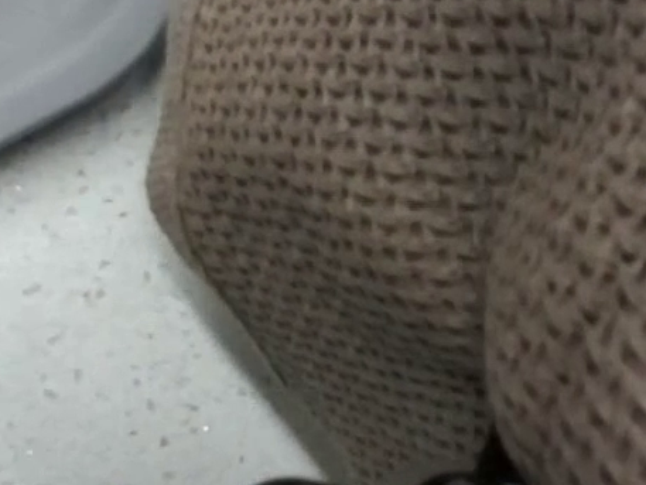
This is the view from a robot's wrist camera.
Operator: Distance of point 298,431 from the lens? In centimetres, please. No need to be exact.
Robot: 28 cm
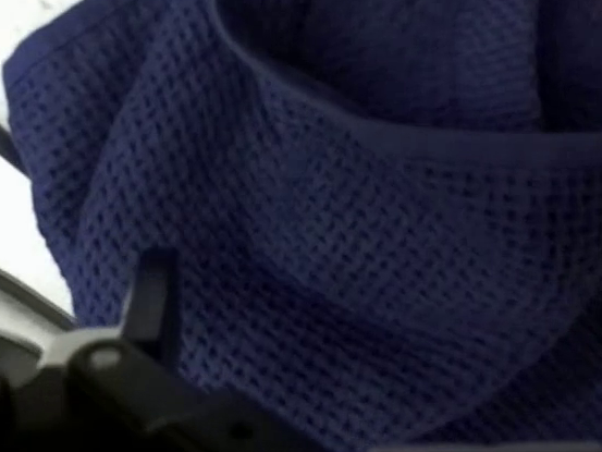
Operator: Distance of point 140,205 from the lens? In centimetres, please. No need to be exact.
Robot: 20 cm
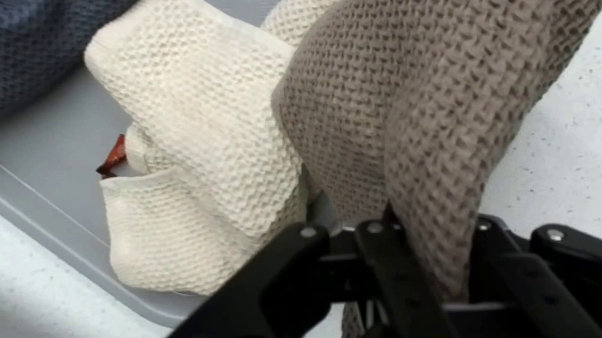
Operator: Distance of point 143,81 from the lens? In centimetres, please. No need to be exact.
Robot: 27 cm
